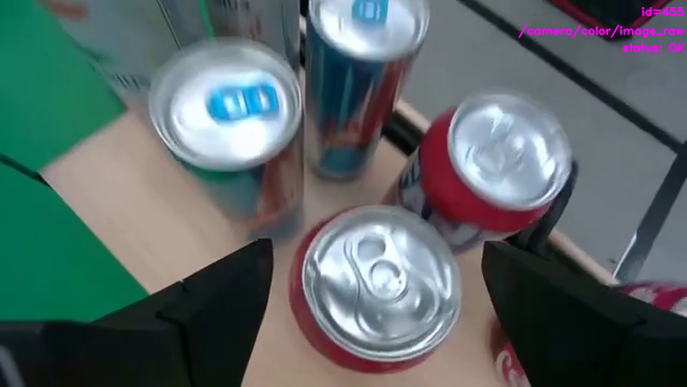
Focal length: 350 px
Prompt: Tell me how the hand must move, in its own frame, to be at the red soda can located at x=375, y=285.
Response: 0.1 inches left, then 0.3 inches down, then 0.2 inches back.

